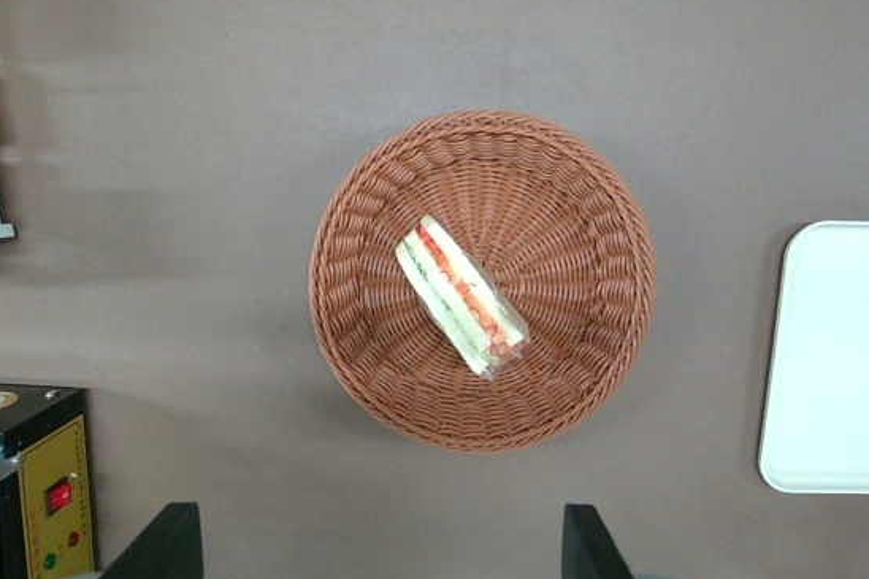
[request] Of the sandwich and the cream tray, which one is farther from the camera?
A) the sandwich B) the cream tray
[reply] B)
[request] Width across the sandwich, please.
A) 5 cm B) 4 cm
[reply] A)
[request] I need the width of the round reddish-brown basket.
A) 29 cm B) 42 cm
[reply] A)
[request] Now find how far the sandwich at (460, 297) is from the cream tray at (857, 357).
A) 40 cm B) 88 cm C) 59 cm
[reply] A)
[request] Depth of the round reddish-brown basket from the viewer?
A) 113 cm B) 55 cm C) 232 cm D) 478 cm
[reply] B)
